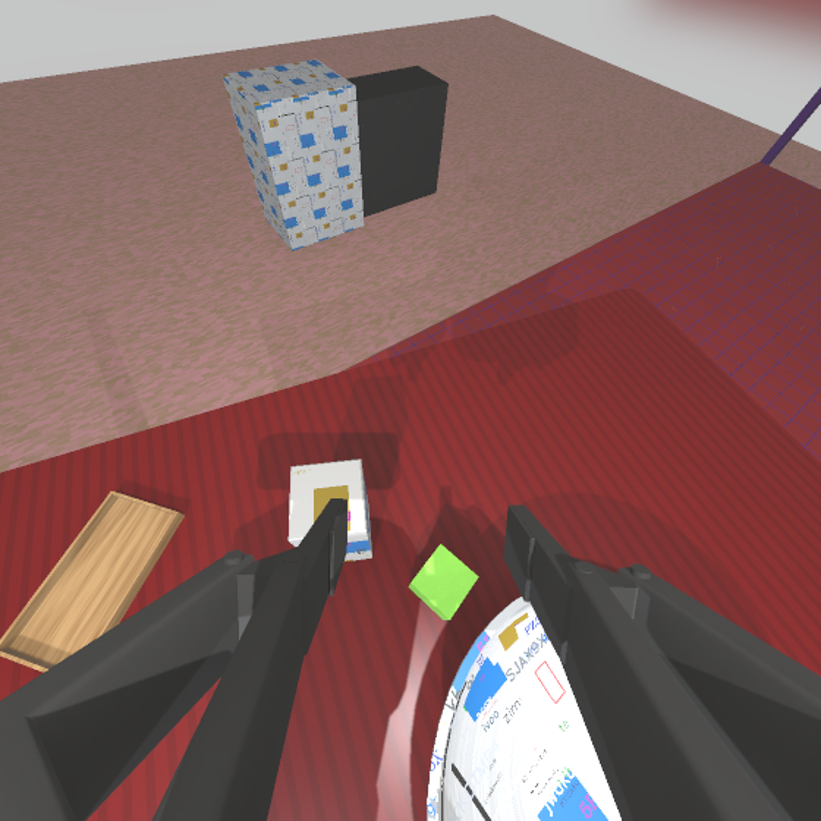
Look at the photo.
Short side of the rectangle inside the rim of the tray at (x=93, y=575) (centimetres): 5.1 cm
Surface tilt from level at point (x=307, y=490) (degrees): 0 deg
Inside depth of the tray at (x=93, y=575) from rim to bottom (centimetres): 0.8 cm
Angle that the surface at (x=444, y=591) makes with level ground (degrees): 0 deg
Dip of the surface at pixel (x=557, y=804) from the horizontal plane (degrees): 0 deg
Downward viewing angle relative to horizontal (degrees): 59 deg
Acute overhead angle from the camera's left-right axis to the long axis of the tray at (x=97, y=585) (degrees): 74 deg
